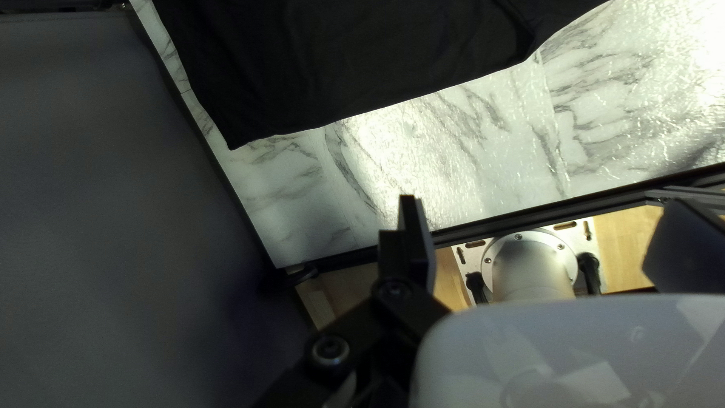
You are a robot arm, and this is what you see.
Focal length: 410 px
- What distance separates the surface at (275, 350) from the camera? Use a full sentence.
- The range from the camera to the surface at (275, 350) is 67.9 centimeters.
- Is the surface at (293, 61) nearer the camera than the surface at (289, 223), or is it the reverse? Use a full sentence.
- Between the surface at (293, 61) and the surface at (289, 223), the lens is nearest to the surface at (293, 61).
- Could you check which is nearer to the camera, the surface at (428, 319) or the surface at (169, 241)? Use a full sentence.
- The surface at (428, 319) and the surface at (169, 241) differ in depth, and the closer of them is the surface at (428, 319).
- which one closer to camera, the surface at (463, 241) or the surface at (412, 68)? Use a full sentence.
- Of the surface at (463, 241) and the surface at (412, 68), the lower depth value goes to the surface at (412, 68).
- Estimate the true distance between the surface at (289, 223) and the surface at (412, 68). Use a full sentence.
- The 3D distance between the surface at (289, 223) and the surface at (412, 68) comes to 30.0 centimeters.
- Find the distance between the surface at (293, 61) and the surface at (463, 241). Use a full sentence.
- From the surface at (293, 61) to the surface at (463, 241) it is 33.4 centimeters.
